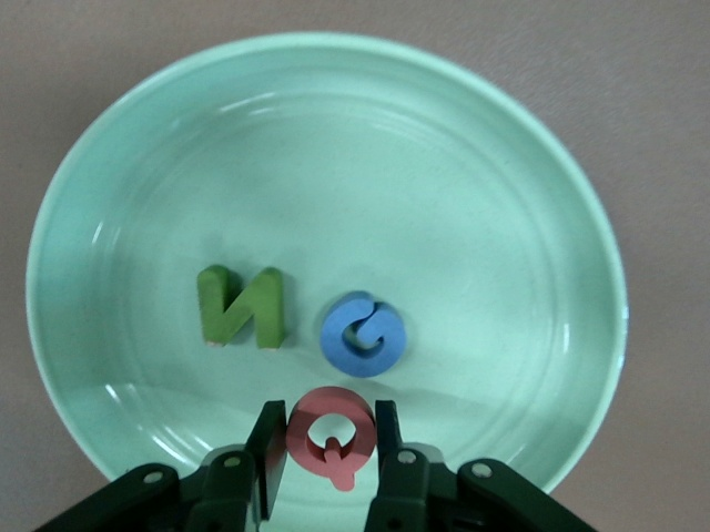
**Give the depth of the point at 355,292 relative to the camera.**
15.6 cm

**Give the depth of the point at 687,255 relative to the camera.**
15.0 cm

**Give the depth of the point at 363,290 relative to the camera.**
15.6 cm

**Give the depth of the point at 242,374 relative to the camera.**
17.0 cm

